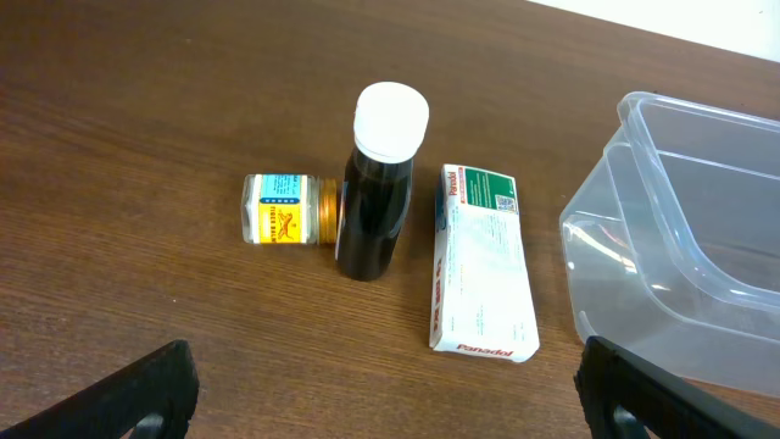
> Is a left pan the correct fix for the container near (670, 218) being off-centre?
no
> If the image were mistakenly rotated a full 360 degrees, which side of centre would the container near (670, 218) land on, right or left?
right
